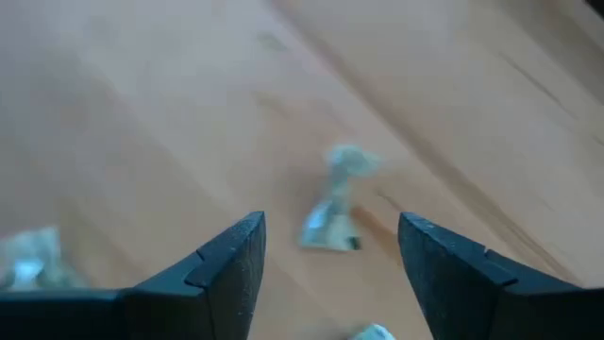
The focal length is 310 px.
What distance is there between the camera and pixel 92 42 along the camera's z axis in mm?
161

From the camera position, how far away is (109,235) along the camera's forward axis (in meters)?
0.169

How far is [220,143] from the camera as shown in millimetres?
157

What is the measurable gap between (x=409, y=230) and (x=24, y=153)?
20.9 centimetres

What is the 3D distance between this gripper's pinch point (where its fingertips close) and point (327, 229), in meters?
0.046

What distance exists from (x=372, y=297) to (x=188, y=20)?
168 millimetres

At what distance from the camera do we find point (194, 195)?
0.161 m

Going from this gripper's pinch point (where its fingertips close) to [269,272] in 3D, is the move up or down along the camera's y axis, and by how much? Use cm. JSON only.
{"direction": "down", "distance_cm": 3.5}

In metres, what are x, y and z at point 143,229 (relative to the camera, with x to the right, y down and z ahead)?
(-0.089, 0.032, 0.167)

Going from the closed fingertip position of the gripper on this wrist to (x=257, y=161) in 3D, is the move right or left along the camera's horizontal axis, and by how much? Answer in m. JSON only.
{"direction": "left", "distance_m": 0.035}

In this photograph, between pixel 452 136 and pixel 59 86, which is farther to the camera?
pixel 59 86

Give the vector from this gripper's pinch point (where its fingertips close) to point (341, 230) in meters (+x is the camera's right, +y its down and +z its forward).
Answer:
(0.007, 0.011, 0.044)

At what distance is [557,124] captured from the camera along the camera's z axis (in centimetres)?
13.7

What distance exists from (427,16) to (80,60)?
179 mm

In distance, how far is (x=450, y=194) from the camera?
145 millimetres

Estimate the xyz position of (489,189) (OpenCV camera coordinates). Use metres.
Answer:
(0.087, 0.009, 0.143)

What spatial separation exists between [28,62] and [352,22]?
17.6cm

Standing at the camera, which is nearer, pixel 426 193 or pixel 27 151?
pixel 426 193

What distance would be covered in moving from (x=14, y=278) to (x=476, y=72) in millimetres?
270

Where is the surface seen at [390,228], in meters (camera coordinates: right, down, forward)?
(0.042, 0.028, 0.150)

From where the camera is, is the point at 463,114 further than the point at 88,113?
No

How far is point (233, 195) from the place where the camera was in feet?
0.521

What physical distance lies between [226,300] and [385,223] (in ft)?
0.329

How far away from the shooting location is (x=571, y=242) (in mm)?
141

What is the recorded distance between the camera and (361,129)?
0.148 metres
